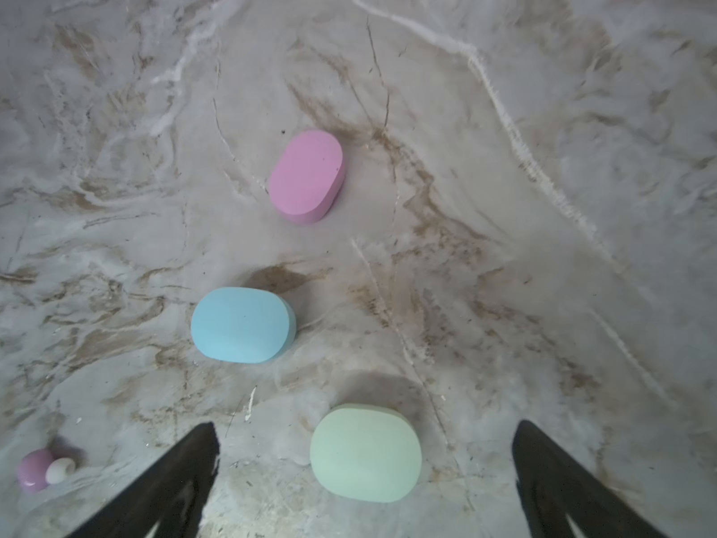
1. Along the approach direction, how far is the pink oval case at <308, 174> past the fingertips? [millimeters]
138 mm
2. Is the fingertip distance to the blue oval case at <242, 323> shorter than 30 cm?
yep
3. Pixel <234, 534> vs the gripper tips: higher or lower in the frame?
lower
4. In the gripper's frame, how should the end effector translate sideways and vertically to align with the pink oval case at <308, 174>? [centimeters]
left by 3.5 cm / up by 4.9 cm
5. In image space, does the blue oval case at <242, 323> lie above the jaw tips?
yep
